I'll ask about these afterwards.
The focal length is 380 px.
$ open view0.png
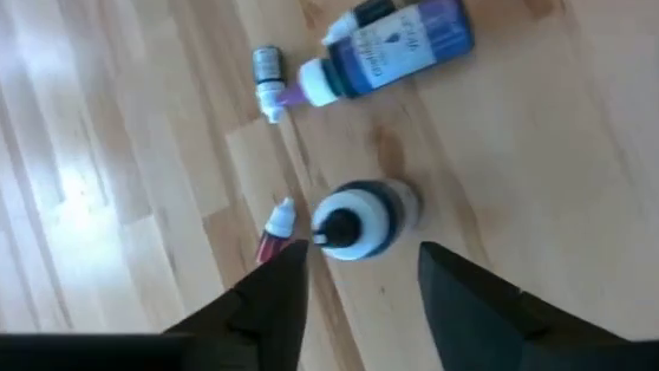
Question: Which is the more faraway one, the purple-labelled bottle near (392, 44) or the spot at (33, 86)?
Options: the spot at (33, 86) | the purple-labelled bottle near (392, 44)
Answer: the spot at (33, 86)

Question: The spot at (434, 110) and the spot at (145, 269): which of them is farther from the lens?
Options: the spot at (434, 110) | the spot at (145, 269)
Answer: the spot at (145, 269)

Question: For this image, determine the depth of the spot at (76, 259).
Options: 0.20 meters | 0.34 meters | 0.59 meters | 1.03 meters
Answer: 0.34 meters

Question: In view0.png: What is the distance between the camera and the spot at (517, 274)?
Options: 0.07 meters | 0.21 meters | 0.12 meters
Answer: 0.21 meters

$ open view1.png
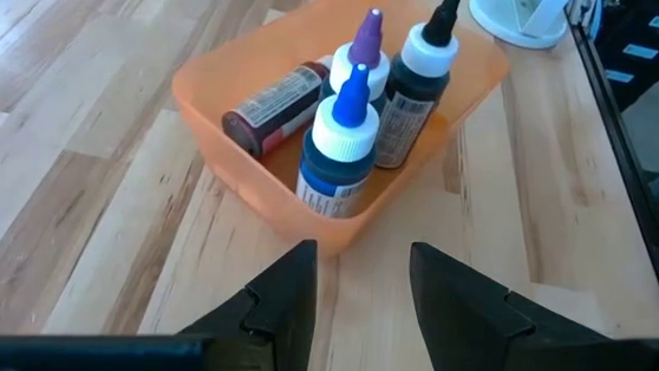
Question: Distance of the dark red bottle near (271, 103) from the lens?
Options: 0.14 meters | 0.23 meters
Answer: 0.23 meters

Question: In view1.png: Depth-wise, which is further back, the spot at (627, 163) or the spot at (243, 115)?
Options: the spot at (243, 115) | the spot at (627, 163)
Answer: the spot at (627, 163)

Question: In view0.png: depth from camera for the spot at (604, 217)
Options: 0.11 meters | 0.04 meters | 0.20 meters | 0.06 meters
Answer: 0.20 meters

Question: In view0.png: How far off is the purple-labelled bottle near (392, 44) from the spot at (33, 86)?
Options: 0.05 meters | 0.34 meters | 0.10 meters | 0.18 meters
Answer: 0.34 meters

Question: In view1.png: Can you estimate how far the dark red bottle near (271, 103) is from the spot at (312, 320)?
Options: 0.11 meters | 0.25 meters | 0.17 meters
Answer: 0.17 meters

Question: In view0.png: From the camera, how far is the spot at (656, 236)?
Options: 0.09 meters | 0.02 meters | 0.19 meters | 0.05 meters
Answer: 0.19 meters

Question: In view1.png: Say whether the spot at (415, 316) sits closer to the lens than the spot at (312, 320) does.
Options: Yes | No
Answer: No

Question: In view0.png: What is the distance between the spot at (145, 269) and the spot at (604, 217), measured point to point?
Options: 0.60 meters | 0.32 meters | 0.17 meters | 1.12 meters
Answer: 0.32 meters

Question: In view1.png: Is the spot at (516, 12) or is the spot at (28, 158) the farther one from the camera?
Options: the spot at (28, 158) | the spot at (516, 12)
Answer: the spot at (516, 12)

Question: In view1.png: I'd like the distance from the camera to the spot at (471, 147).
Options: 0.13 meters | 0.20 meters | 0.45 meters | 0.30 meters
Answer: 0.30 meters

